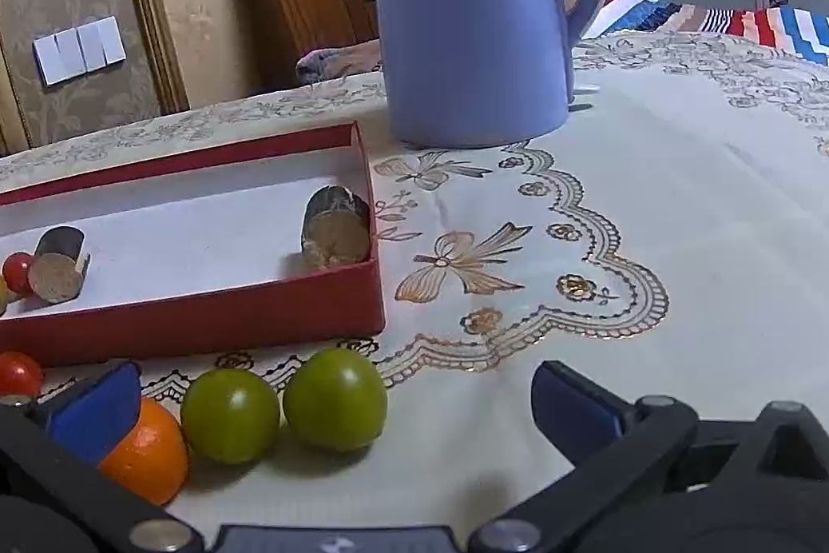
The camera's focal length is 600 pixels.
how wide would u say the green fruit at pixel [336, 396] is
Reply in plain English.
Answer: The real width of the green fruit at pixel [336, 396] is roughly 1.3 in.
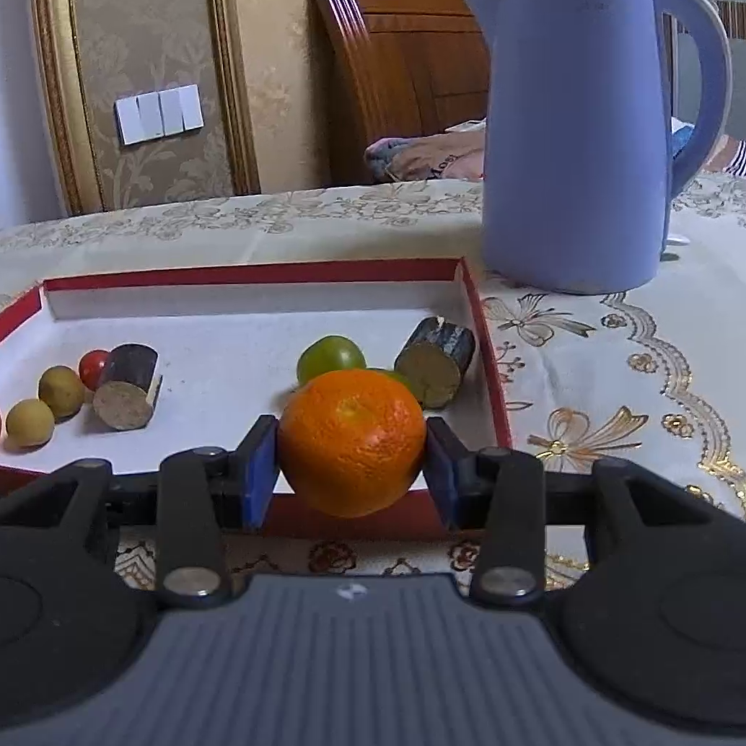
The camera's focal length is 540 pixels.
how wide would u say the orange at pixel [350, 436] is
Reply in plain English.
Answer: The real width of the orange at pixel [350, 436] is roughly 1.4 in.
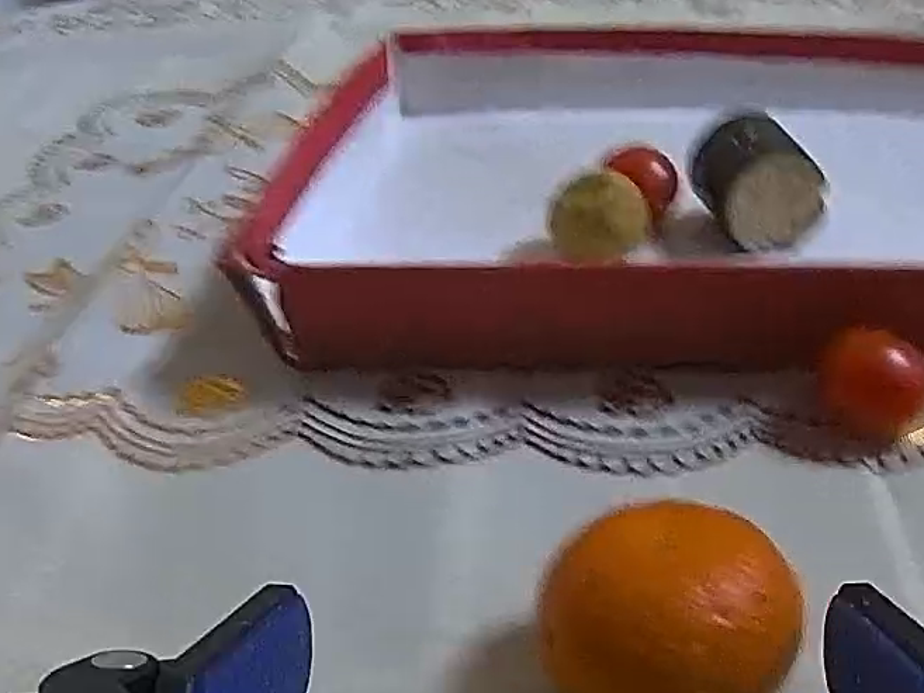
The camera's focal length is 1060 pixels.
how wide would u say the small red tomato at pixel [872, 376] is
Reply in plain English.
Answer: The real width of the small red tomato at pixel [872, 376] is roughly 1.0 in.
